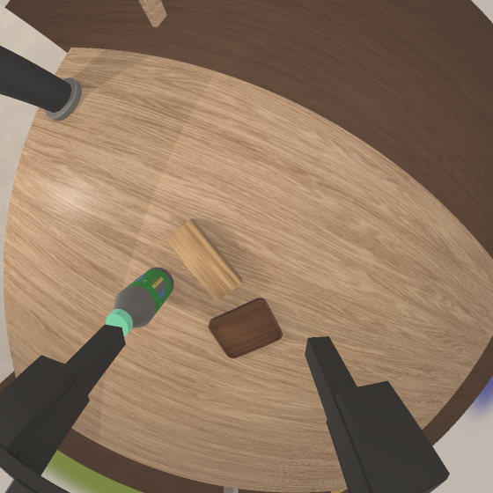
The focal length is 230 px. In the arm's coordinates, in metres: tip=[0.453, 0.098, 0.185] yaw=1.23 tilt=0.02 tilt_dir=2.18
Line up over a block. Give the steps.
Block: pixel (204, 260)
Where the gripper would land: (231, 249)
Gap right in the image ≈ -0.038 m
Gap up in the image ≈ -0.011 m
Image right, in the arm's axes = (cos(yaw), sin(yaw)) = (cos(1.23), sin(1.23)) = (0.334, 0.942)
Image up, in the arm's axes = (-sin(yaw), cos(yaw)) = (-0.942, 0.334)
Move = gap right × image right + gap up × image up = -0.038 × (0.334, 0.942) + (-0.011) × (-0.942, 0.334) = (-0.002, -0.039) m
New position = tip + move = (0.453, 0.098) + (-0.002, -0.039) = (0.451, 0.059) m
Length of the move = √((-0.002)² + (-0.039)²) = 0.039 m
Lined up before moving (within 0.02 m)? 0.039 ≥ 0.02, so no
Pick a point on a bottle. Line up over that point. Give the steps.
Bottle: pixel (141, 299)
Where the gripper would land: (231, 249)
Gap right in the image ≈ -0.106 m
Gap up in the image ≈ -0.043 m
Image right, in the arm's axes = (cos(yaw), sin(yaw)) = (cos(1.23), sin(1.23)) = (0.334, 0.942)
Image up, in the arm's axes = (-sin(yaw), cos(yaw)) = (-0.942, 0.334)
Move = gap right × image right + gap up × image up = -0.106 × (0.334, 0.942) + (-0.043) × (-0.942, 0.334) = (0.005, -0.114) m
New position = tip + move = (0.453, 0.098) + (0.005, -0.114) = (0.458, -0.016) m
Length of the move = √(0.005² + (-0.114)²) = 0.114 m
Lined up before moving (within 0.02 m)? 0.114 ≥ 0.02, so no
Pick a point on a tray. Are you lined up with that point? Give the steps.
Tray: pixel (246, 328)
Where the gripper would land: (231, 249)
Gap right in the image ≈ 0.025 m
Gap up in the image ≈ -0.137 m
Image right, in the arm's axes = (cos(yaw), sin(yaw)) = (cos(1.23), sin(1.23)) = (0.334, 0.942)
Image up, in the arm's axes = (-sin(yaw), cos(yaw)) = (-0.942, 0.334)
Move = gap right × image right + gap up × image up = 0.025 × (0.334, 0.942) + (-0.137) × (-0.942, 0.334) = (0.137, -0.022) m
New position = tip + move = (0.453, 0.098) + (0.137, -0.022) = (0.590, 0.076) m
Length of the move = √(0.137² + (-0.022)²) = 0.139 m
Lined up (within 0.02 m)? 0.139 ≥ 0.02, so no
